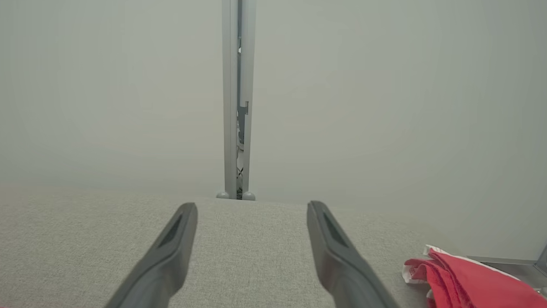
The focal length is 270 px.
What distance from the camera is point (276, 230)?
0.376 metres

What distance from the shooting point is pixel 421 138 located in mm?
730

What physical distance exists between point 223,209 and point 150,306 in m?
0.367

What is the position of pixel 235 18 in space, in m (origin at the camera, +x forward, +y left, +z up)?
(0.664, 0.090, 0.313)

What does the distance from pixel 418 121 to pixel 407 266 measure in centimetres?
50.2

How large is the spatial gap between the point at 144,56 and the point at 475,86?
0.797 metres

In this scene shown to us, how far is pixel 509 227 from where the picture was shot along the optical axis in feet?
2.613

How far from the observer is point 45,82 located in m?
0.677

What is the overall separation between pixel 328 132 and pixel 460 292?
1.724ft

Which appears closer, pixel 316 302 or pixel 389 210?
pixel 316 302

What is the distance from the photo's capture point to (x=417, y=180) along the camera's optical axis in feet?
2.499

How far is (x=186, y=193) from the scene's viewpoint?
2.516 feet

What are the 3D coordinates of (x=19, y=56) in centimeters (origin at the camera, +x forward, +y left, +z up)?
(65.7, 65.0, 25.3)

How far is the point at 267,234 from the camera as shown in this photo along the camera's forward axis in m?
0.362

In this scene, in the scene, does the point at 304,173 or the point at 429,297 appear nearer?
the point at 429,297

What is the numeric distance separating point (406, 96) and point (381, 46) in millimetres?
132

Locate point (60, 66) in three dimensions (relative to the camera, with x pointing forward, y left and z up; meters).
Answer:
(0.670, 0.543, 0.226)

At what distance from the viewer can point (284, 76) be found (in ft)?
2.291

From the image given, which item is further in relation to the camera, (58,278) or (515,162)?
(515,162)

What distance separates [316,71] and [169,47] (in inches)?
14.19

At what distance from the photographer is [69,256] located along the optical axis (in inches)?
11.24
